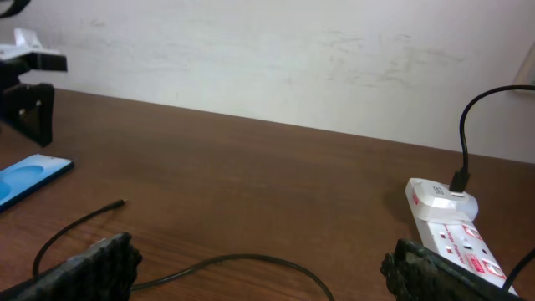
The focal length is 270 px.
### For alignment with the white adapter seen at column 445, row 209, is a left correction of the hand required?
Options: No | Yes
No

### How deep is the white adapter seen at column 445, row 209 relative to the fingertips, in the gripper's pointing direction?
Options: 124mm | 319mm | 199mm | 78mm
199mm

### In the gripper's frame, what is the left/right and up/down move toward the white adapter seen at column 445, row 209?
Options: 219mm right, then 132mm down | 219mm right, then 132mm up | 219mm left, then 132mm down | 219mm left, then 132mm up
219mm right, then 132mm down

